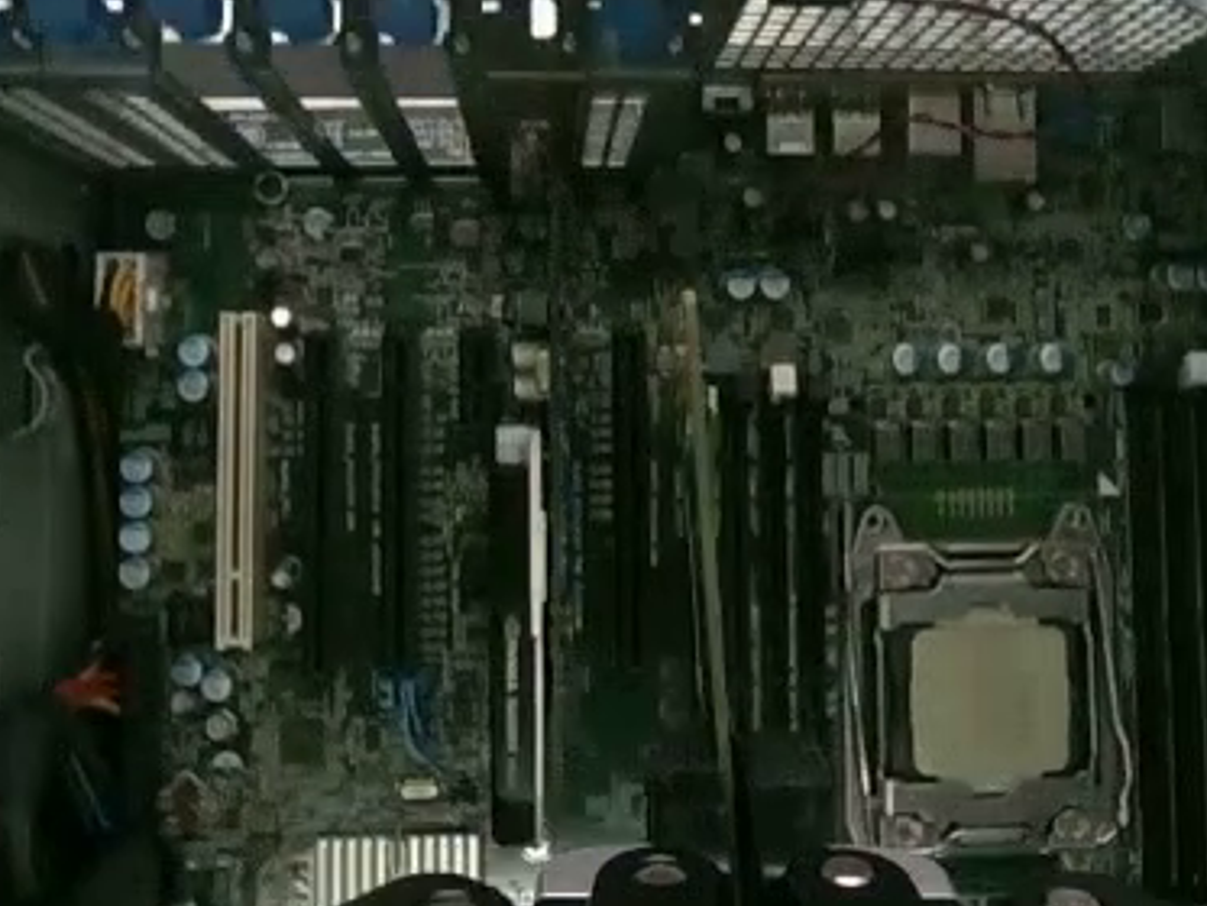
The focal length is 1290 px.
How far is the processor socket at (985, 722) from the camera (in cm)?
34.3
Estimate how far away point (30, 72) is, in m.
0.237
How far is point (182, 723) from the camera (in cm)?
33.2
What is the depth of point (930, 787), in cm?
34.0
